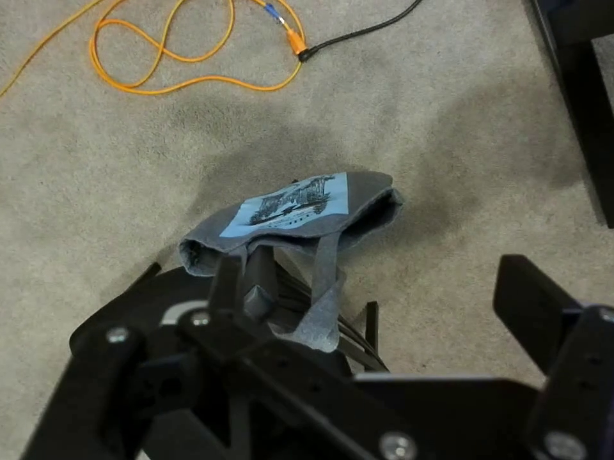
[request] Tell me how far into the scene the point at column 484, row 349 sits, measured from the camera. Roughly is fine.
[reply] 4 feet
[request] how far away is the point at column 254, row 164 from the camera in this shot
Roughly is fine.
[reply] 4 feet
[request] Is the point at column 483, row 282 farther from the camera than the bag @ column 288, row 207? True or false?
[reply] true
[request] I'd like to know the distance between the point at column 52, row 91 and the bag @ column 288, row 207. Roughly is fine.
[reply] 3 feet
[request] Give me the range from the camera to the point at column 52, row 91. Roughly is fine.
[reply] 4 feet
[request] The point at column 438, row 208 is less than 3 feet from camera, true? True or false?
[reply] false
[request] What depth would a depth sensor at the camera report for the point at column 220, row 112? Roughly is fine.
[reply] 4 feet
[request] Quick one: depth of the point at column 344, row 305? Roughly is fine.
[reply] 4 feet
